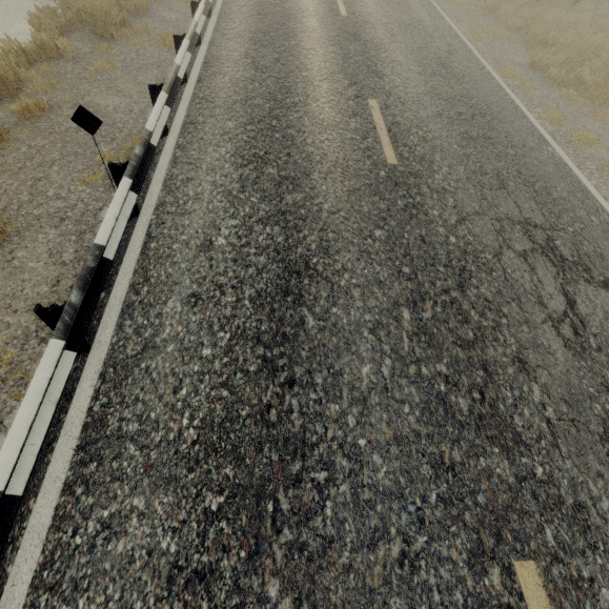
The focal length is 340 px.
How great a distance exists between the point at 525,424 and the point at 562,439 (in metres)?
0.34

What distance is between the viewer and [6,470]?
6.66ft

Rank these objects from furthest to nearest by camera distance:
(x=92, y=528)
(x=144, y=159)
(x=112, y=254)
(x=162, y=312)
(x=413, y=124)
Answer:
(x=413, y=124) > (x=144, y=159) > (x=162, y=312) > (x=112, y=254) > (x=92, y=528)

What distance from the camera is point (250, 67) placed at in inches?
283

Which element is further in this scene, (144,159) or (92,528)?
(144,159)

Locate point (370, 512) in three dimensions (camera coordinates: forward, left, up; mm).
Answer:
(2675, -521, -1638)

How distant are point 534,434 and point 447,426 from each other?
83cm

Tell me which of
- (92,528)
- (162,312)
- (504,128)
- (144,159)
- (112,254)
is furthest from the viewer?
(504,128)

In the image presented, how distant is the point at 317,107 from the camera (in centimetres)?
638

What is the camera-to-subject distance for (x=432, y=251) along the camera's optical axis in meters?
4.43

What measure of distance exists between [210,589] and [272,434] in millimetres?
1096

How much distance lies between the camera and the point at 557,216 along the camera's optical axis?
5280mm

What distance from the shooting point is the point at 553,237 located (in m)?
4.95

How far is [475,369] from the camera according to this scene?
3.49 meters

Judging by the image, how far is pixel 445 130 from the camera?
6.38 metres

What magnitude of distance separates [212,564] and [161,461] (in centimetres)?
85

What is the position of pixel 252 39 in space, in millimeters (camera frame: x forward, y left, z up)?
(8137, 1261, 6481)

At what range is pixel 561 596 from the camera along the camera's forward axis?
2.50 meters

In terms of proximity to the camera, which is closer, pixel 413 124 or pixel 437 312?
pixel 437 312

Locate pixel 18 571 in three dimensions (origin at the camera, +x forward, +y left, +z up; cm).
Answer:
(234, 199, -186)

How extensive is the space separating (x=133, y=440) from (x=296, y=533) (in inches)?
60.5

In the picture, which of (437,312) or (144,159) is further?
(144,159)

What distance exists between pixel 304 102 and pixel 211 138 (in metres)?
2.11
